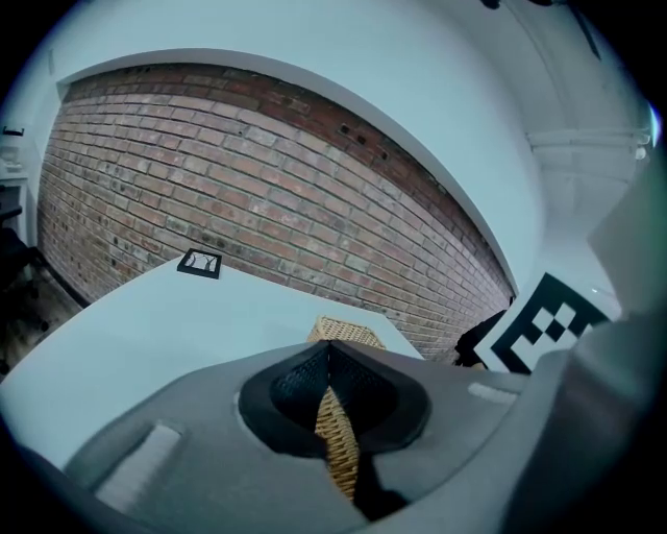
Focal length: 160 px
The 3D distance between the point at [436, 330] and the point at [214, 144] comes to 162.4 cm.
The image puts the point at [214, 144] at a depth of 39.8 cm.
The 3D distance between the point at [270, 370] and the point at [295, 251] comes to 54.2 cm.
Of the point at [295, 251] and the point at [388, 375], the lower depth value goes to the point at [388, 375].
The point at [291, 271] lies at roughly 60.3 cm from the camera.
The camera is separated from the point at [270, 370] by 6.5 cm.
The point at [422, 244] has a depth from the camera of 73.1 cm.
